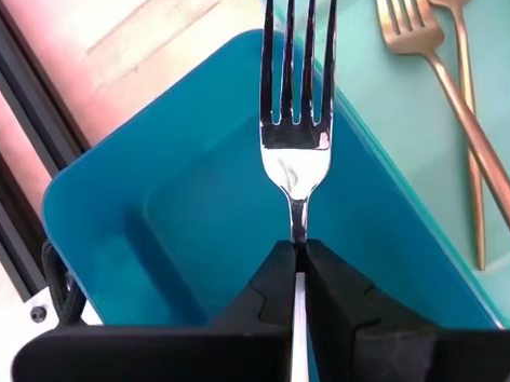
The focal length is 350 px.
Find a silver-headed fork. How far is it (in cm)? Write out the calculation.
Pixel: (295, 142)
Opposite edges: (260, 119), (331, 121)
Size in the image = sqrt((331 - 260)^2 + (121 - 119)^2) = 71 px
Physical size ≈ 2.1 cm
Depth = focal length * physical size / size in the image = 350 * 2.1 / 71 = 10.4 cm
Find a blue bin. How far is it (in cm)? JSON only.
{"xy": [168, 216], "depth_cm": 20.8}
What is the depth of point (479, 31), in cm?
17.9
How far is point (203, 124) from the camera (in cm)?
17.8
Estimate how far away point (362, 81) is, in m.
0.189
